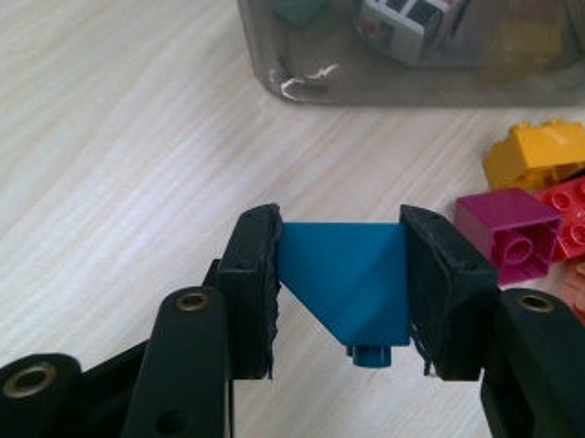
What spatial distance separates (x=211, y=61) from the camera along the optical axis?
0.216m

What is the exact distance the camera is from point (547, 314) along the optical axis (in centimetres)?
6.6

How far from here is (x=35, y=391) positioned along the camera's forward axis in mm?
56

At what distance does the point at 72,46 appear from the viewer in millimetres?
218

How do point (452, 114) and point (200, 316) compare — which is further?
point (452, 114)

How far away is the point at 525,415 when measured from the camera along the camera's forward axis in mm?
62

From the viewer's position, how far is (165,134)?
7.95 inches

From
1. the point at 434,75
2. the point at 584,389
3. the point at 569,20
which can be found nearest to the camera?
the point at 584,389

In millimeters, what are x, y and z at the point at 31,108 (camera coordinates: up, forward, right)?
(57, 206, -133)

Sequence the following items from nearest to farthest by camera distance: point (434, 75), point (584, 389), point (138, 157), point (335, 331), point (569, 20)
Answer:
point (584, 389) → point (335, 331) → point (569, 20) → point (434, 75) → point (138, 157)

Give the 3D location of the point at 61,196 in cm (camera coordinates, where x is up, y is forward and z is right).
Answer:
(1.1, 19.1, -11.0)

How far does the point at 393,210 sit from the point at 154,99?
0.443 ft

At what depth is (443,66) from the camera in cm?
17.2

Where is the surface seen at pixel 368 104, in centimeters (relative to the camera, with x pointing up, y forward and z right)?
(5.8, 19.9, 3.8)

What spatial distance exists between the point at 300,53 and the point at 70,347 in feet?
0.518

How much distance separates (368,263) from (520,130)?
0.382 feet

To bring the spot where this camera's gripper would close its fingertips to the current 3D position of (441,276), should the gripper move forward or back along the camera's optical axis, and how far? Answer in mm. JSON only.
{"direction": "back", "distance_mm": 35}

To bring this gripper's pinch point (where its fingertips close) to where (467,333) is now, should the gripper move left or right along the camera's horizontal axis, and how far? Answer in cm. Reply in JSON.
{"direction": "right", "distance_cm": 2.0}

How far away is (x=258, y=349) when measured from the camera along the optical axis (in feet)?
0.259

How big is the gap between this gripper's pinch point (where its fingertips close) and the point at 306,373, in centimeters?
8.0

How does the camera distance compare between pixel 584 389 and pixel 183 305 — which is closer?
pixel 584 389

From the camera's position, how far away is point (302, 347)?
6.72 inches

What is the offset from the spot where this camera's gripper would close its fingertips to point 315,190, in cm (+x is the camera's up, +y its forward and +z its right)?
(2.1, 8.0, -0.2)

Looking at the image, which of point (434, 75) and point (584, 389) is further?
point (434, 75)

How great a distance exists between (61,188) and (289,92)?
0.119m

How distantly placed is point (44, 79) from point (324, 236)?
0.624 feet

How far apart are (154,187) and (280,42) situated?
0.294ft
